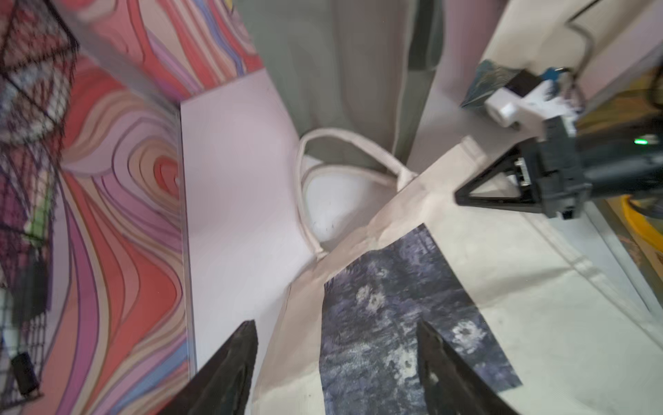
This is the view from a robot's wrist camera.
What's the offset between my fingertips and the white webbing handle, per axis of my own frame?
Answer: right by 2.9 cm, then up by 1.0 cm, then forward by 30.9 cm
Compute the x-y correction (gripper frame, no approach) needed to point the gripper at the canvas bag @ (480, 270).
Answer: right by 14.8 cm, then down by 7.2 cm
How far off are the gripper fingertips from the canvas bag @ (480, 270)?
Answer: around 20.2 cm
